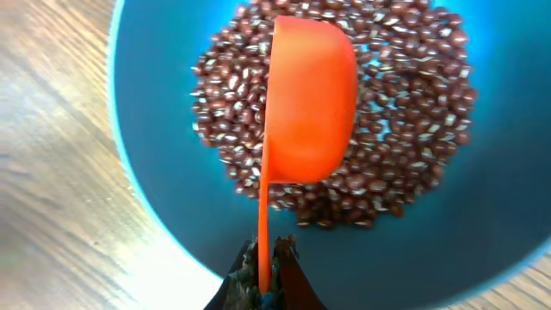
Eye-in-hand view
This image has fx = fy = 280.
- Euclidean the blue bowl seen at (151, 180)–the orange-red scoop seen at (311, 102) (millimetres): 76
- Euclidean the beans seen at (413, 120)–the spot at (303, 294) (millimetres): 104
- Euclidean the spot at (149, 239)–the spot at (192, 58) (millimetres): 172
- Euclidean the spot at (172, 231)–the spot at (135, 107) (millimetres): 56
